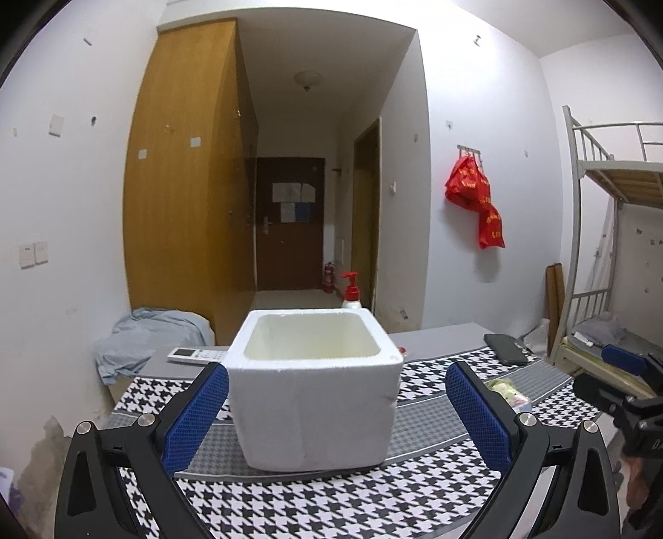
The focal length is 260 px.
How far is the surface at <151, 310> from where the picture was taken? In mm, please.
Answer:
It's 1293 mm away.
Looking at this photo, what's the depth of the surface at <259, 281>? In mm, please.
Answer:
About 3943 mm.
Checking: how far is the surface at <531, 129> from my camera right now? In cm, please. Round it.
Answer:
Looks like 150 cm.
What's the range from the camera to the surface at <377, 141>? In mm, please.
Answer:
The surface at <377, 141> sits about 2183 mm away.
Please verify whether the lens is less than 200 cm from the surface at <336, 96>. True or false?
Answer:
false
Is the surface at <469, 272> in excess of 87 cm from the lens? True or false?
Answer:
true
